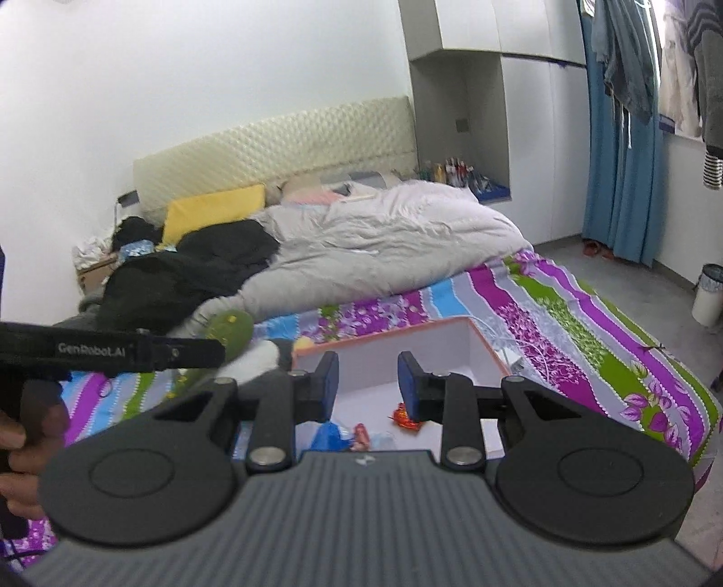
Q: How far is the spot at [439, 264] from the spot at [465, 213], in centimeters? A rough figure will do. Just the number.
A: 41
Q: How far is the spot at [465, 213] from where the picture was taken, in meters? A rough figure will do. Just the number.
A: 1.21
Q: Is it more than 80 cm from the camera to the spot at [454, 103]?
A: yes
